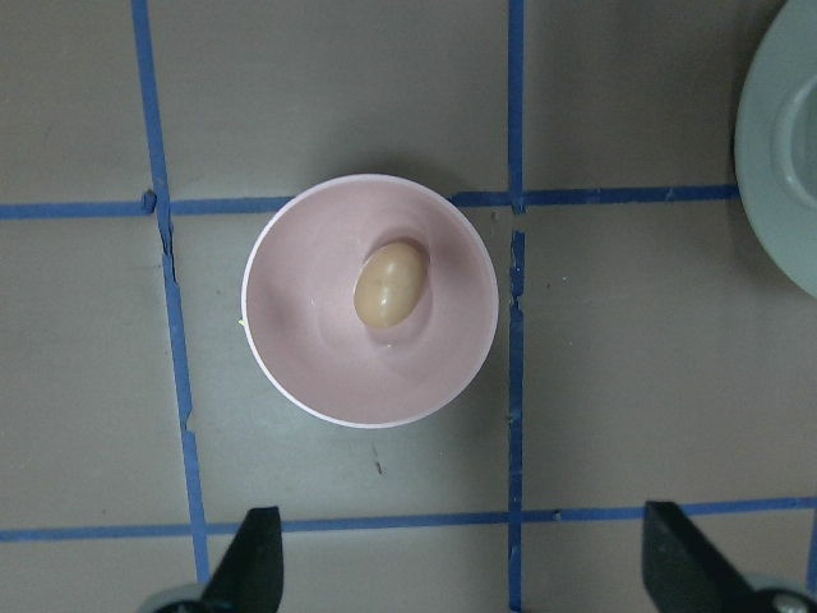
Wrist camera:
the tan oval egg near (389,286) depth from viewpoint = 0.375 metres
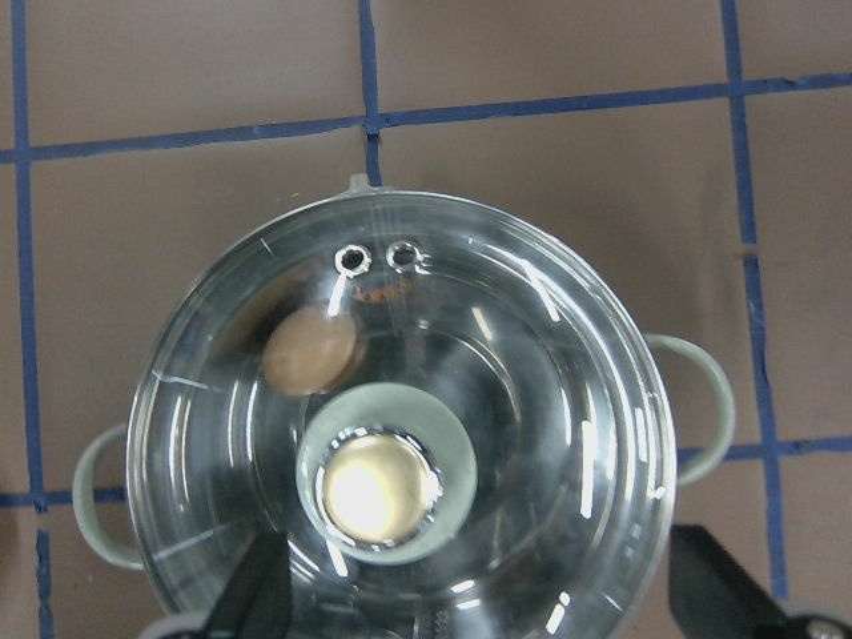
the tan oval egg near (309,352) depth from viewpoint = 0.345 metres
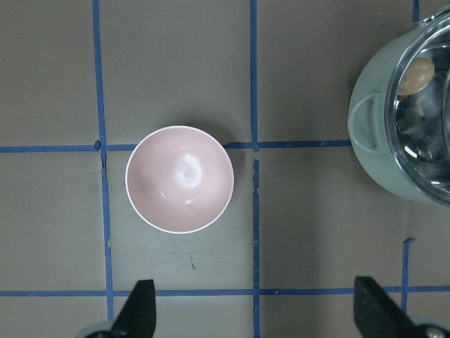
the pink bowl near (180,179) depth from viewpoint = 0.507 metres
